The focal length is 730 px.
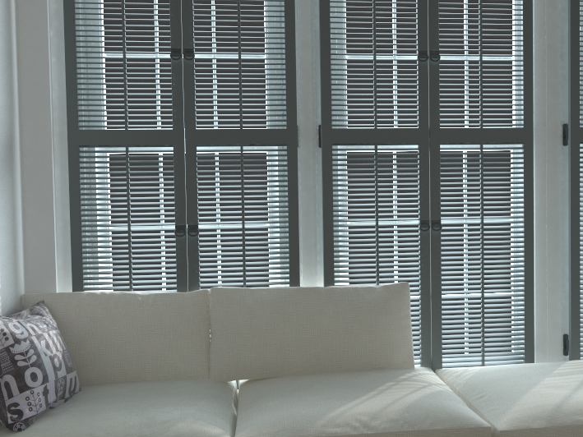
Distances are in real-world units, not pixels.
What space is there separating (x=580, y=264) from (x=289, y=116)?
4.38 feet

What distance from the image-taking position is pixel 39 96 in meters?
2.81

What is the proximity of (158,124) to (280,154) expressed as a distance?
0.49m

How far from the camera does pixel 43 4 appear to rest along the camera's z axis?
280 centimetres

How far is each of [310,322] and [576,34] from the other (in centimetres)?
158

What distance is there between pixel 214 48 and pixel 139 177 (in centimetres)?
59

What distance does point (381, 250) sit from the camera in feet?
9.46

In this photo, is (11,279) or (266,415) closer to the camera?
(266,415)

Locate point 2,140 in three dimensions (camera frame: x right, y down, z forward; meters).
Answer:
(-1.00, -0.27, 2.61)

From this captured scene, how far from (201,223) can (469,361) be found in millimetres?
1206

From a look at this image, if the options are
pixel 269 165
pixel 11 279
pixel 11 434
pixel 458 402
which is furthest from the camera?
pixel 269 165

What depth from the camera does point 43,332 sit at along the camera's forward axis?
2.46m

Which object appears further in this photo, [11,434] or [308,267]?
[308,267]

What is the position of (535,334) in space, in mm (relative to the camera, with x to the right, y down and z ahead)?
(1022, 487, 2988)

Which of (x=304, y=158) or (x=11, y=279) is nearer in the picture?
(x=11, y=279)

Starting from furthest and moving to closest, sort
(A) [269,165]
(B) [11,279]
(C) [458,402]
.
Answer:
(A) [269,165] > (B) [11,279] > (C) [458,402]

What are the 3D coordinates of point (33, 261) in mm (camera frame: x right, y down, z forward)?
(-973, 164, 2833)

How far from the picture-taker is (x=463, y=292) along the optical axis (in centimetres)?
291

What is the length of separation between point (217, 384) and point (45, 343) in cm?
62

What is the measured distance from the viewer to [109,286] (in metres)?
2.93

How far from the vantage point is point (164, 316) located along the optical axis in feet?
8.98

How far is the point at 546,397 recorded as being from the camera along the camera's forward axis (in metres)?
2.34

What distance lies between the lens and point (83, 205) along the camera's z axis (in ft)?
9.22
